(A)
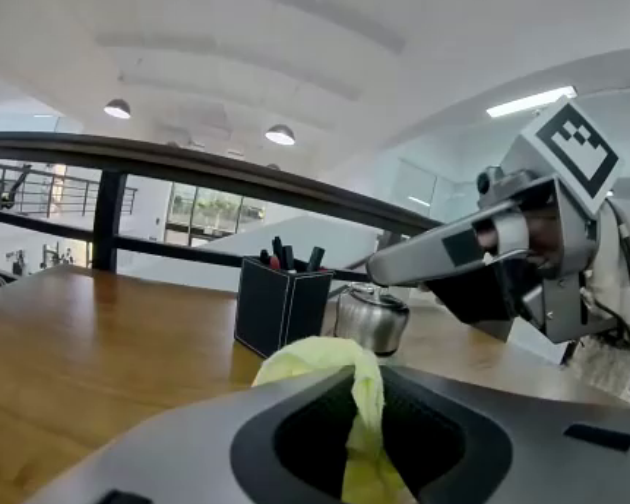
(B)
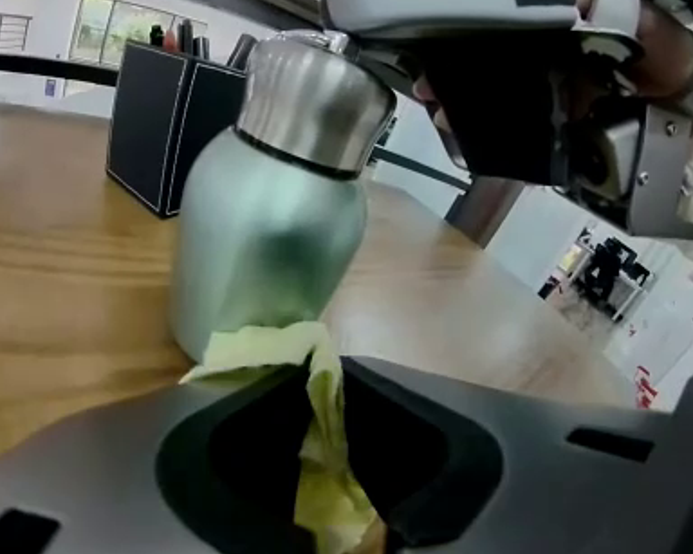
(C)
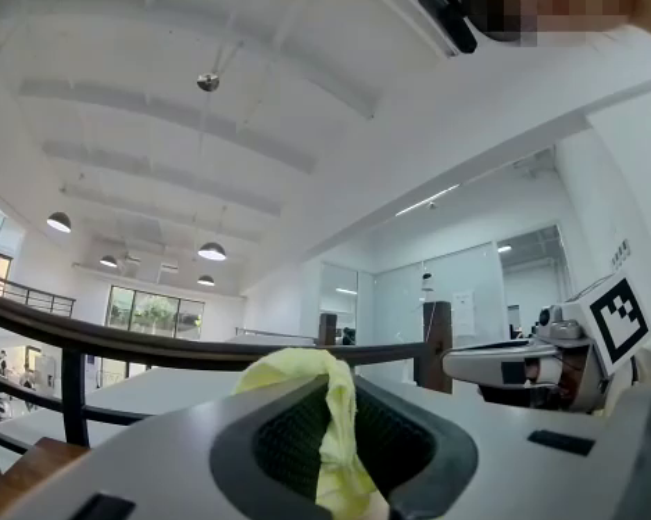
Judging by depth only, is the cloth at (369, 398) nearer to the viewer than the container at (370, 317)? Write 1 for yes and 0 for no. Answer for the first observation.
1

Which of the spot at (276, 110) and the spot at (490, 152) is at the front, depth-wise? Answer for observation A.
spot at (490, 152)

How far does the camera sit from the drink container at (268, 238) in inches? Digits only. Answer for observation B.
3.1

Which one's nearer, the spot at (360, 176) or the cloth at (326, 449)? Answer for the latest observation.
cloth at (326, 449)

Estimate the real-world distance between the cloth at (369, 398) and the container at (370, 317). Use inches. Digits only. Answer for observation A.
2.2

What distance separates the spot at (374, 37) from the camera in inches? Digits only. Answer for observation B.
2.6

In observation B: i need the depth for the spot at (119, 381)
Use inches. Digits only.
3.6

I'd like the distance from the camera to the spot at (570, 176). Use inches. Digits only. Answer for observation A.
2.6

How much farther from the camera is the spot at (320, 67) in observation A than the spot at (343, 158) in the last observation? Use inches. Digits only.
16.7

